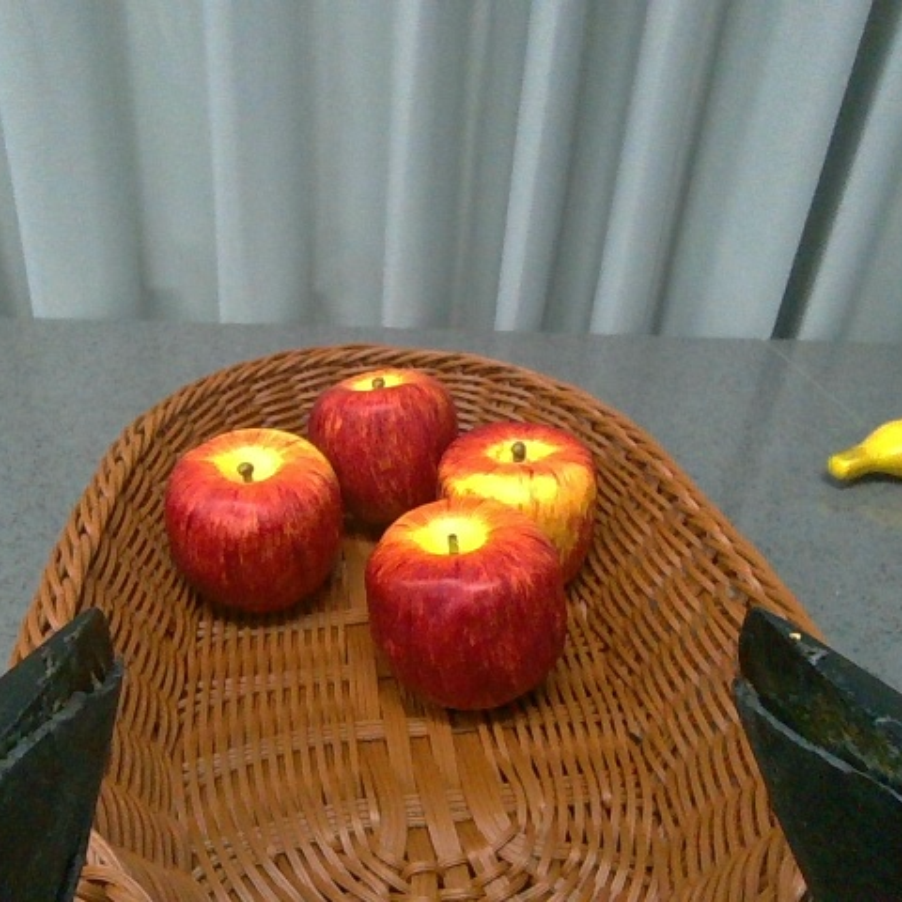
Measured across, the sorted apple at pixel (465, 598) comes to 2.6 inches.
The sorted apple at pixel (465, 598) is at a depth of 9.4 inches.
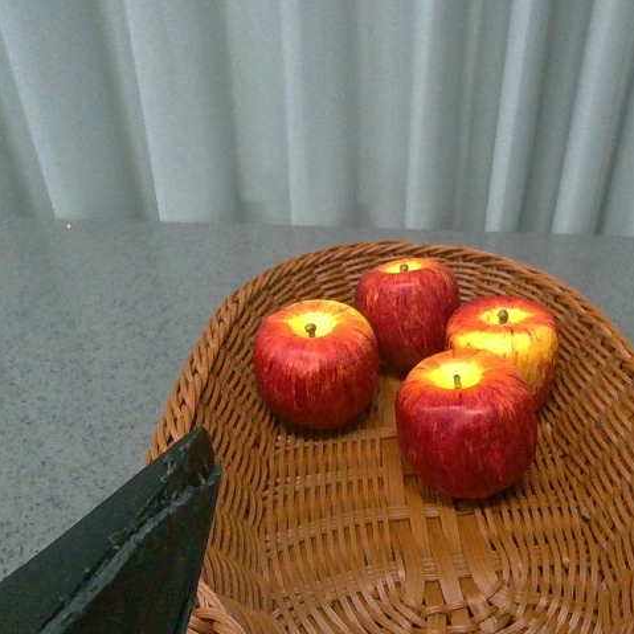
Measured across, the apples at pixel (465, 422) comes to 2.6 inches.
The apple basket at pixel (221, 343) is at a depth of 11.7 inches.
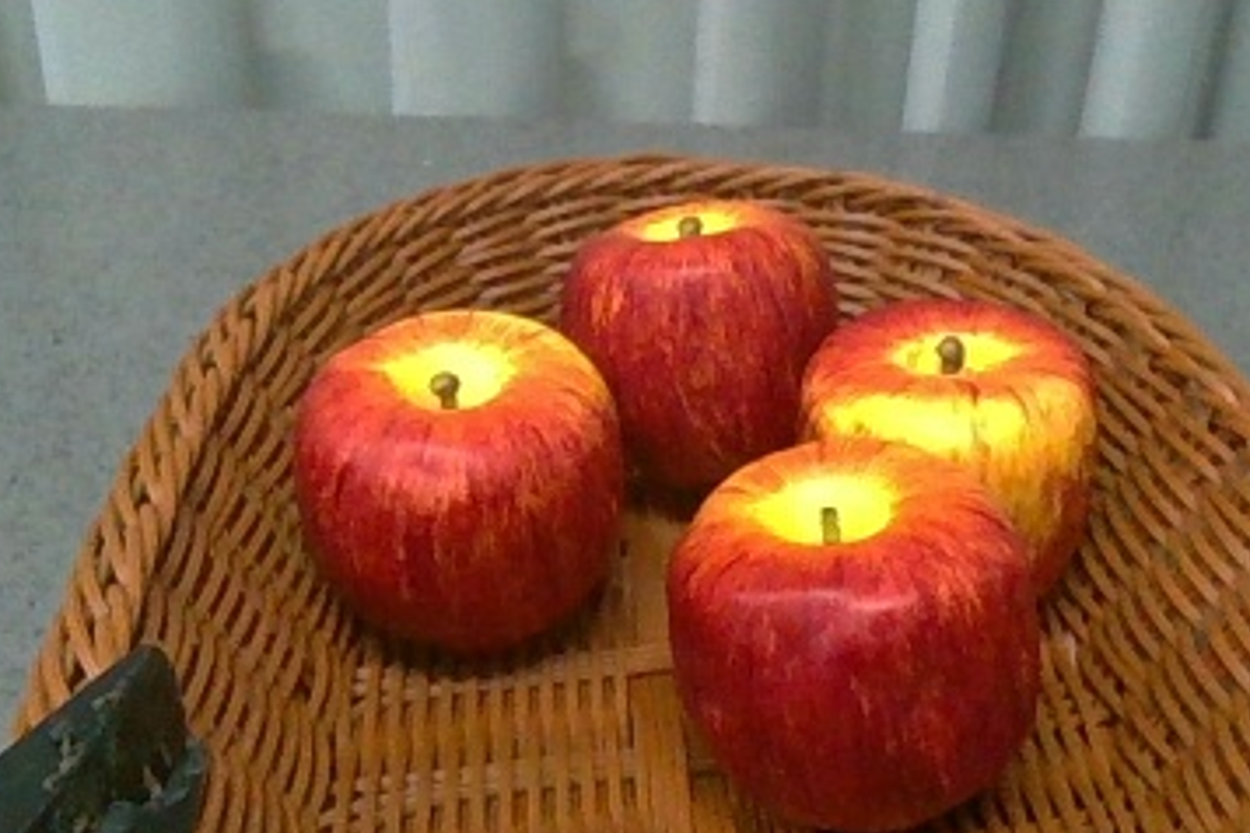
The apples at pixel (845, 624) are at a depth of 9.5 inches.
